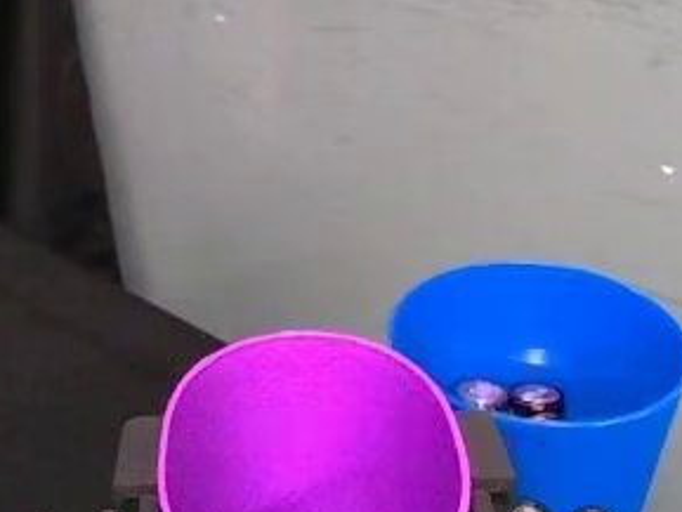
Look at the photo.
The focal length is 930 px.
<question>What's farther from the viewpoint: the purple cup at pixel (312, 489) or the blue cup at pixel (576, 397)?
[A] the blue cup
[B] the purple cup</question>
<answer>[A] the blue cup</answer>
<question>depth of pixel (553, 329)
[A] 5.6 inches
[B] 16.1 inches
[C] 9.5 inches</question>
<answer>[C] 9.5 inches</answer>
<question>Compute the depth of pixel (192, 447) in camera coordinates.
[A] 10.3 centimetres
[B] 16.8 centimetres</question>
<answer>[B] 16.8 centimetres</answer>
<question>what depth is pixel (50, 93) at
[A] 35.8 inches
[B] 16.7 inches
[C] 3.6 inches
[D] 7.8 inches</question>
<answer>[A] 35.8 inches</answer>
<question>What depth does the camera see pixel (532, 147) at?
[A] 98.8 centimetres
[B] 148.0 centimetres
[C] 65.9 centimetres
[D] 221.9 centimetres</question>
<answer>[C] 65.9 centimetres</answer>
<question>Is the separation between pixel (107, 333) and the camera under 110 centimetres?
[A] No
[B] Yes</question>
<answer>[B] Yes</answer>
